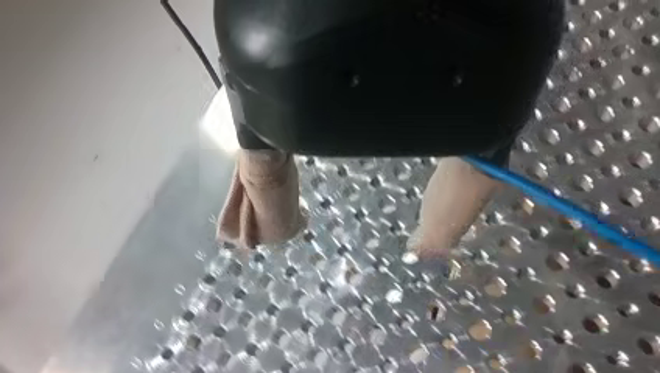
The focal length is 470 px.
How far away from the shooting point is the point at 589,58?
24.5cm

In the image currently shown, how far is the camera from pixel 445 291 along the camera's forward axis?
0.698 feet

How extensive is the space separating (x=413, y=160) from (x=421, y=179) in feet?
0.038

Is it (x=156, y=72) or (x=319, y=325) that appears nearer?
(x=319, y=325)

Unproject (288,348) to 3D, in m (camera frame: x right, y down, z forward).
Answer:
(-0.022, 0.069, 0.219)

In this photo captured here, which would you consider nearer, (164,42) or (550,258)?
(550,258)

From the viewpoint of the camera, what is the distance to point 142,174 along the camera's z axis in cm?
28.9

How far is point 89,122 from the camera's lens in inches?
12.67

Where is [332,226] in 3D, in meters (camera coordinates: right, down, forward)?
(-0.002, 0.013, 0.241)

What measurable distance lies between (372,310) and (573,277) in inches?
3.43

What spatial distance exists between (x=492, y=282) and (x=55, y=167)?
27.9 centimetres

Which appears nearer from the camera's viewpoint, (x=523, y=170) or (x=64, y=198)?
(x=523, y=170)

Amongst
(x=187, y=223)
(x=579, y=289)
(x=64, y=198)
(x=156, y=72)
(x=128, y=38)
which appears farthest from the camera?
(x=128, y=38)

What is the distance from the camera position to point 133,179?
289mm

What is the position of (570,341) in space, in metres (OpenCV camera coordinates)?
(0.095, 0.057, 0.191)

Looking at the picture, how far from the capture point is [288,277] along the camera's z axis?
235 millimetres

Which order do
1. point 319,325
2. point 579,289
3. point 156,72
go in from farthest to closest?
point 156,72 → point 319,325 → point 579,289

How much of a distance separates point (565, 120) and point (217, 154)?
190 mm

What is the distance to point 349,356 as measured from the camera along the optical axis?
0.692 feet

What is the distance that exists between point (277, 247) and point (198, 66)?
152 millimetres

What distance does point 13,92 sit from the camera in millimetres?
358

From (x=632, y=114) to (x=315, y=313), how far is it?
178 mm

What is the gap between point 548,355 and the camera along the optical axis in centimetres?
19.1
